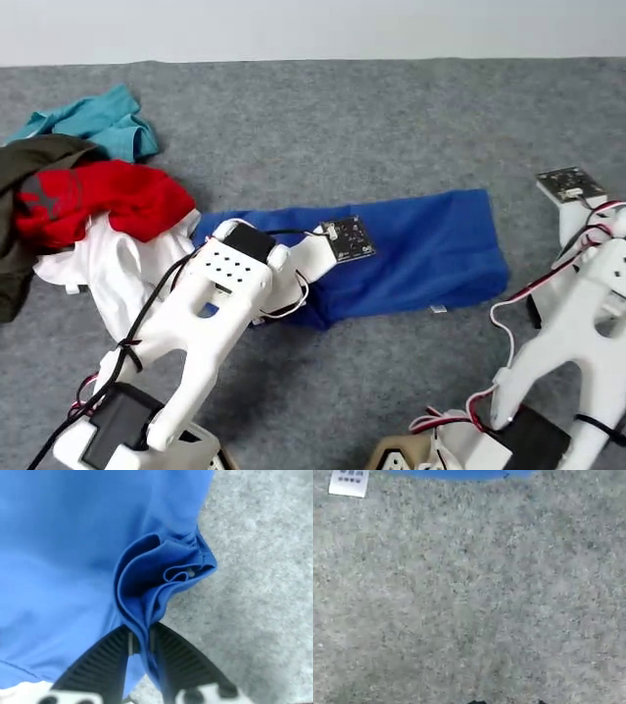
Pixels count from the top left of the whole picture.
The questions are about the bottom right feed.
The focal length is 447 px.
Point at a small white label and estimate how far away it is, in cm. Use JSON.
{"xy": [349, 475], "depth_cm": 19.2}
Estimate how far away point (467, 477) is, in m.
0.178
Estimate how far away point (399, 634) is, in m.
0.224
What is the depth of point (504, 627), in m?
0.221
